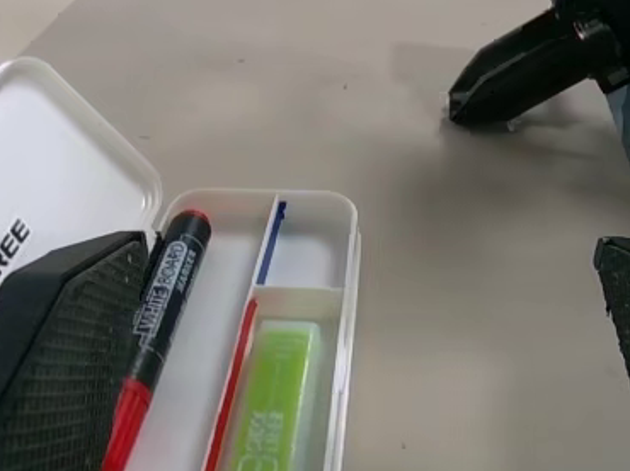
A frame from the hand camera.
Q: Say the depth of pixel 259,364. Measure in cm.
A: 22.8 cm
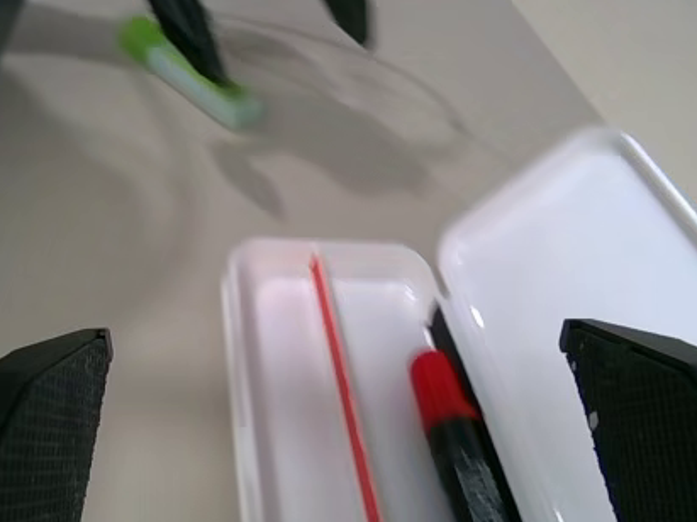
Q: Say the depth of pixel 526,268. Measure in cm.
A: 25.4 cm
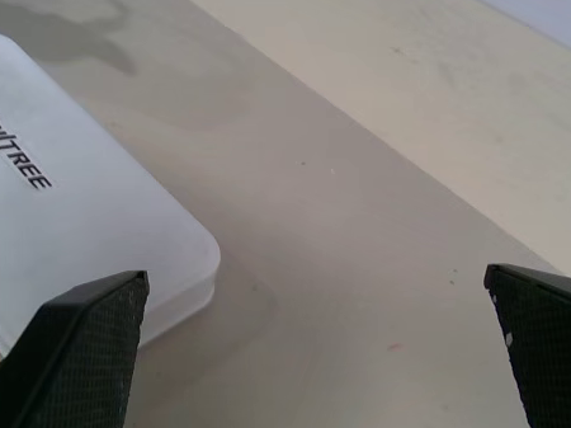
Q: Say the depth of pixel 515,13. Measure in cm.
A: 60.8 cm
